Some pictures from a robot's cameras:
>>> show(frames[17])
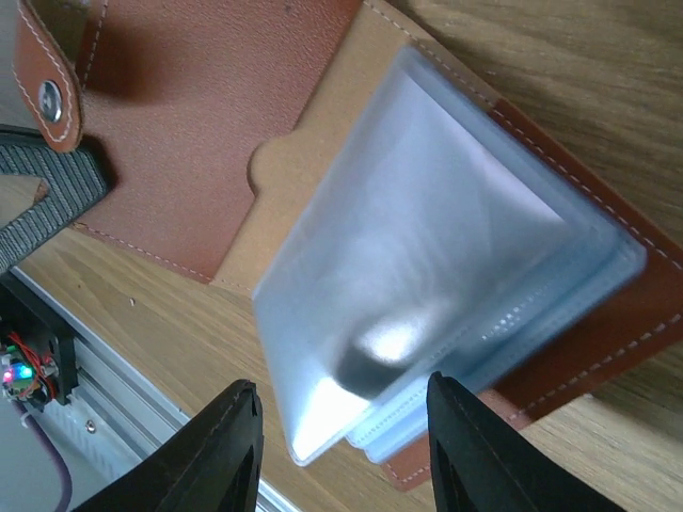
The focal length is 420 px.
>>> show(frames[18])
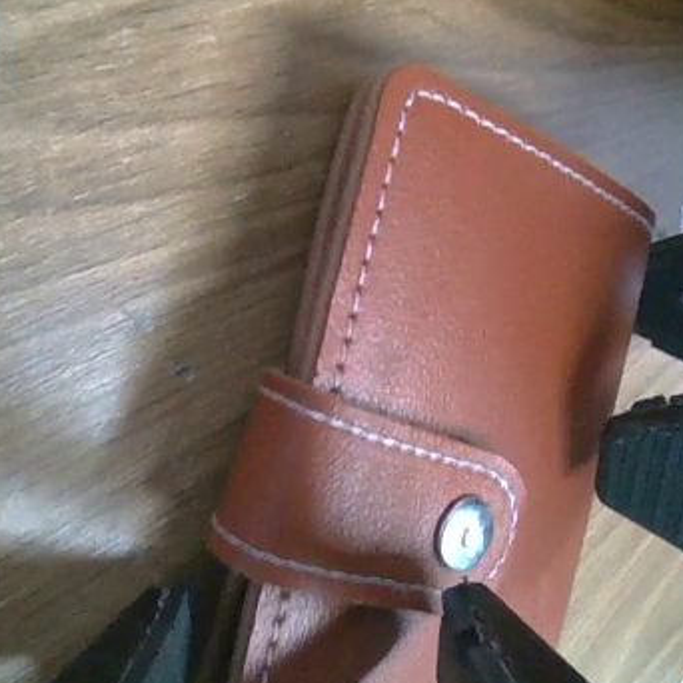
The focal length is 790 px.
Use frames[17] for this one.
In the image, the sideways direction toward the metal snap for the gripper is left.
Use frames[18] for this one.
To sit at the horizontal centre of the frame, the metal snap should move left.
